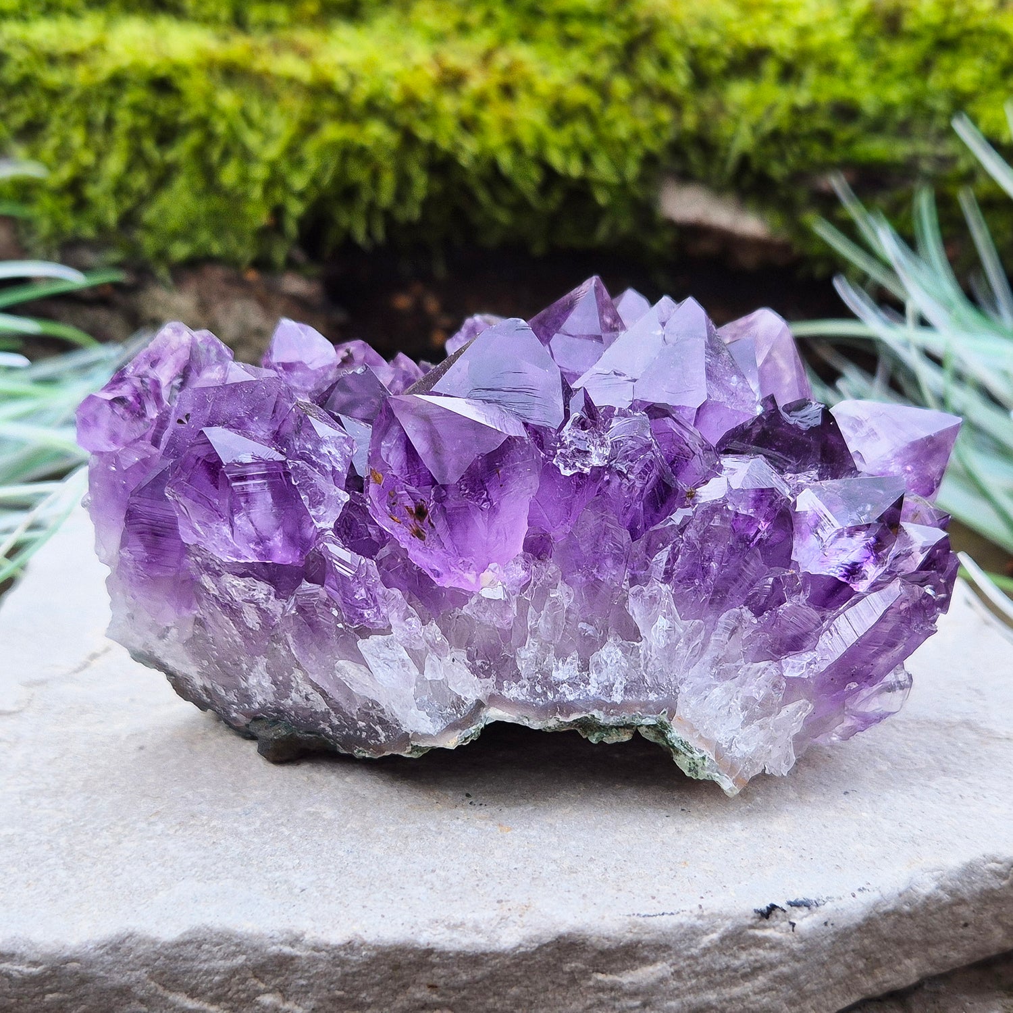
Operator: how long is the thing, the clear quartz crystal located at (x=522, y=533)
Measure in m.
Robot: 0.115 m
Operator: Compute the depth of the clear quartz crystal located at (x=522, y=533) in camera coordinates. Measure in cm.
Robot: 20.8 cm
